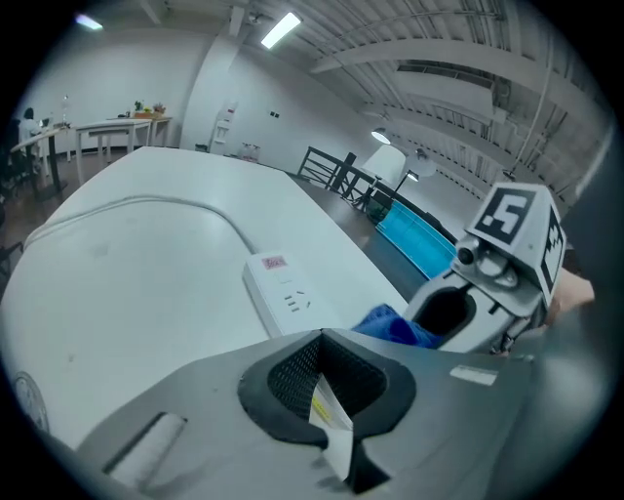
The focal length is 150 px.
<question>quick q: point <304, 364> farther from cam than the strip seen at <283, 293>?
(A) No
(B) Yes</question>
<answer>(A)</answer>
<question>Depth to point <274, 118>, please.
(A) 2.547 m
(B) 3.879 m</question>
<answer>(A)</answer>
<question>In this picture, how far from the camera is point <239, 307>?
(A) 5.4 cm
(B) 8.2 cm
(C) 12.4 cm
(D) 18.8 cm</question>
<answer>(C)</answer>
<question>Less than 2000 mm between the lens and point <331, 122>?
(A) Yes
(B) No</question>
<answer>(B)</answer>
